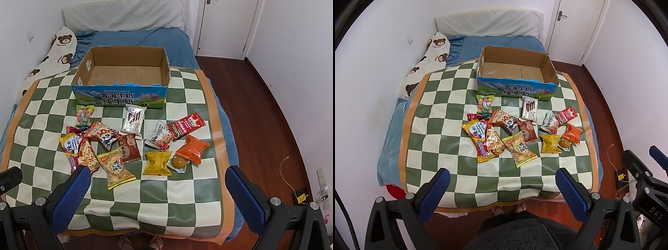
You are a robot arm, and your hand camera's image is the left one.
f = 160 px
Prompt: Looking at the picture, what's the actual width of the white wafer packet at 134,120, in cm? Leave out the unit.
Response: 7.0

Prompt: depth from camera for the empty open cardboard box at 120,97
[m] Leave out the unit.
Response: 0.580

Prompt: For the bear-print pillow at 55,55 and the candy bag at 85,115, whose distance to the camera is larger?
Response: bear-print pillow

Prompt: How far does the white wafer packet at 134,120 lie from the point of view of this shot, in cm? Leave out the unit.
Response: 59.4

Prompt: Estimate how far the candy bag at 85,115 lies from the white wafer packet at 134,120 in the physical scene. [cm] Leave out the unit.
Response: 20.3

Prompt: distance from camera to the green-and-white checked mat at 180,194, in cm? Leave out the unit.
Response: 47.1

